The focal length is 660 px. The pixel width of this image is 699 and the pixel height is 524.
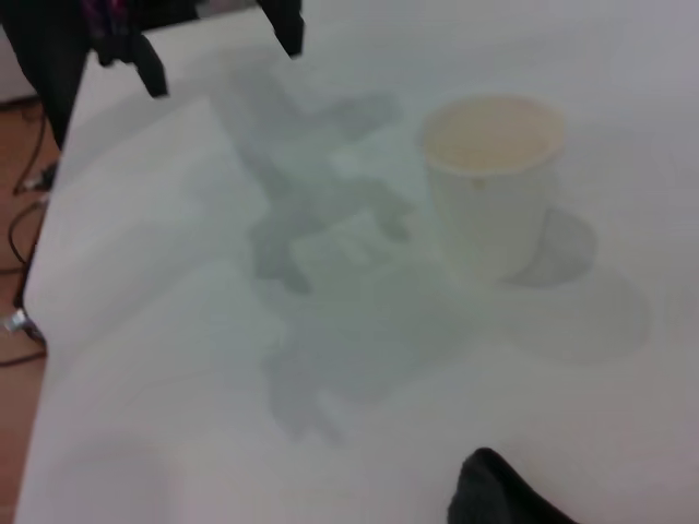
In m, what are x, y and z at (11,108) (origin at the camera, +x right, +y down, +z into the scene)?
(-1.219, -0.548, 2.357)

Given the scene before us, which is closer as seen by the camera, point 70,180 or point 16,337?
point 70,180

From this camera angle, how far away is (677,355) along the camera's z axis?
0.333 m

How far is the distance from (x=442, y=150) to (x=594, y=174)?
0.139 m

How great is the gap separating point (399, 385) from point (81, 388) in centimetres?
17.4

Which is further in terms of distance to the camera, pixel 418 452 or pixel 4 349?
pixel 4 349

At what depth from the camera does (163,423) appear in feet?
1.118

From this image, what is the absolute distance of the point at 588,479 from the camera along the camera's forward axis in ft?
0.953

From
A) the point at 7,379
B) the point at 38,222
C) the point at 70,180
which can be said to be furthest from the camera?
the point at 38,222

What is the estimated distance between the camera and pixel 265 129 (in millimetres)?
540

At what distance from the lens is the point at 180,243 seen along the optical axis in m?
0.447

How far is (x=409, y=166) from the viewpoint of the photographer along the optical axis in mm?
479

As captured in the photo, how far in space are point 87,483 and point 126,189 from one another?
0.812 ft

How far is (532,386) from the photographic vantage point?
0.329 m

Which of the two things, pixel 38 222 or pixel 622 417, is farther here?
pixel 38 222

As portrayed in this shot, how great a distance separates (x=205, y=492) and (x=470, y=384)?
137mm

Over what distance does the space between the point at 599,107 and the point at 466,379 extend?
0.897 ft

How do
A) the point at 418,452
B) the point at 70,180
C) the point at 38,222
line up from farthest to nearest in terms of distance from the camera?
the point at 38,222 > the point at 70,180 > the point at 418,452

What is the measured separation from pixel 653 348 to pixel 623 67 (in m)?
0.293

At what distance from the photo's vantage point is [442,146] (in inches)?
14.34

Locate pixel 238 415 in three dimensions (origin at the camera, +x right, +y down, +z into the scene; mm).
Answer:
(-60, 77, 338)

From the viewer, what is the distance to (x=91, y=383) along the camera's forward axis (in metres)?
0.366

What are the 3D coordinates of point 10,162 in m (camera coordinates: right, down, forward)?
(-1.087, -0.319, 2.096)
